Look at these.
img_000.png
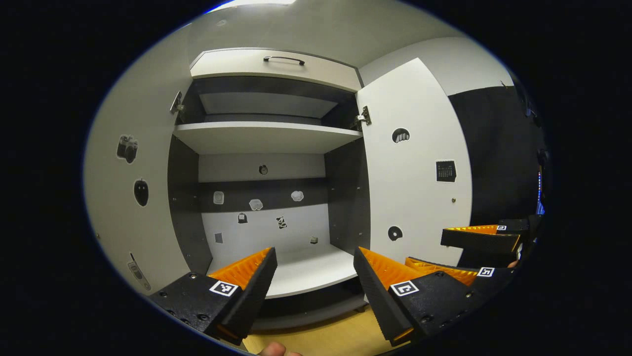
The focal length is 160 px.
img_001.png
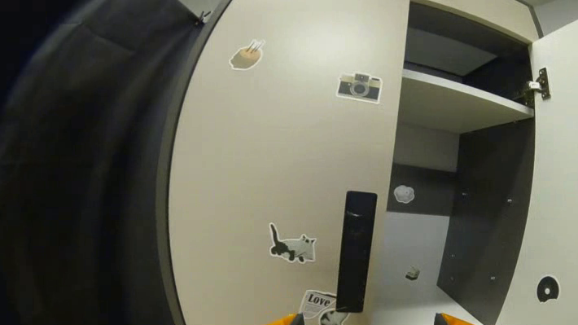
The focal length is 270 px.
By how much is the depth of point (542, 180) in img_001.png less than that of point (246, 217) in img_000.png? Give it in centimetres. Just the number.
29.6
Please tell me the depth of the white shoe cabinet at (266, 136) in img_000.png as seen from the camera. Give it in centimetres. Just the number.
36.0
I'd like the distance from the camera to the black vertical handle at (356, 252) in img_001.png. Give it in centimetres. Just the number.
22.1
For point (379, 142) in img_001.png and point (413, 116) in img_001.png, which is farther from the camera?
point (413, 116) in img_001.png
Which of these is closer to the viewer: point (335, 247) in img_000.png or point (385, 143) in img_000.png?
point (385, 143) in img_000.png
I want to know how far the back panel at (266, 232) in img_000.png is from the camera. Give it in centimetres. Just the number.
55.0
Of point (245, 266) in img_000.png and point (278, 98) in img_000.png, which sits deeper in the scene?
point (278, 98) in img_000.png
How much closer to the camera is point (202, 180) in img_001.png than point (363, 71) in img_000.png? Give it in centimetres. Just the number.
14.0
